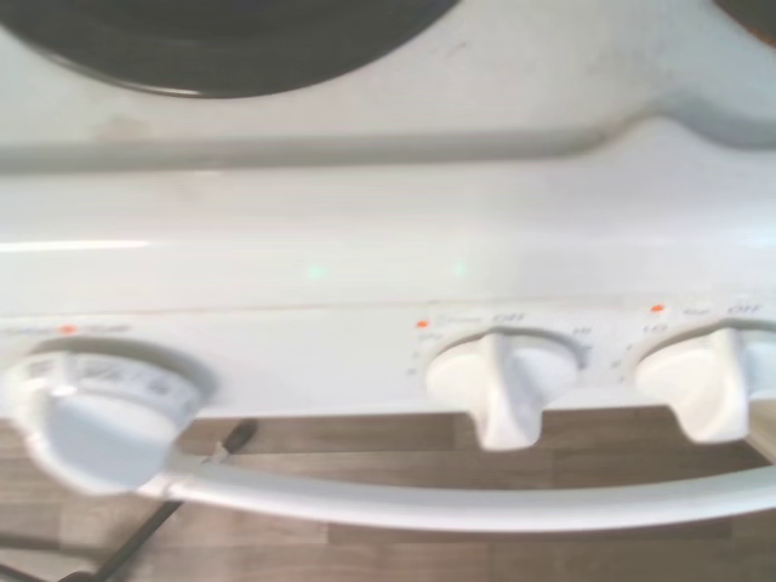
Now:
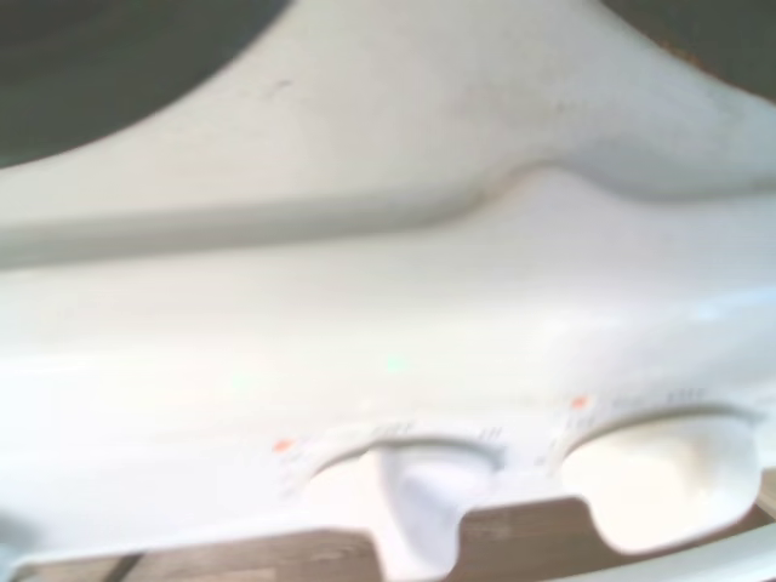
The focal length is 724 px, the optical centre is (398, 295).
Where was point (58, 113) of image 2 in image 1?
[293, 55]
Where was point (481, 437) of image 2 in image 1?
[574, 334]
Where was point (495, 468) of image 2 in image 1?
[579, 366]
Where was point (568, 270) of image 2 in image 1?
[665, 196]
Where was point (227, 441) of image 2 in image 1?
[385, 315]
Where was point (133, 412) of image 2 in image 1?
[329, 281]
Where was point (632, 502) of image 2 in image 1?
[689, 400]
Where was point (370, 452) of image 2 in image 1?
[488, 336]
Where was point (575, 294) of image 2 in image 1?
[669, 214]
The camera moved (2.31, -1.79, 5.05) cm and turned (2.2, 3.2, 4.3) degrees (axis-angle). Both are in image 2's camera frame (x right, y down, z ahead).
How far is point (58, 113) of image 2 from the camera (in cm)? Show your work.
Match in image 1: (293, 55)
Lens distortion: small
Without the rotation = (293, 55) rotated by (-2.2, -3.2, -4.3) degrees = (236, 93)
Parallax in x = 236 − 58 = 178 px
Pixels from centre = 236 − 398 = -162 px
Depth = (focal length × move right − pixels from centre × move ahead) / parallax = (724 × 2.31 − (-162) × 5.05) / 178 = (1672.44 − (-818.1)) / 178 = 2490.54 / 178 = 14.0 cm
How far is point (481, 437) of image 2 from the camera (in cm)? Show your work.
Match in image 1: (574, 334)
Lens distortion: small
Without the rotation = (574, 334) rotated by (-2.2, -3.2, -4.3) degrees = (536, 350)
Parallax in y = 350 − 437 = -87 px
Pixels from centre = 350 − 295 = 55 px
Depth = (focal length × move down − pixels from centre × move ahead) / parallax = (724 × (-1.79) − 55 × 5.05) / (-87) = (-1295.96 − 277.75) / (-87) = -1573.71 / (-87) = 18.1 cm
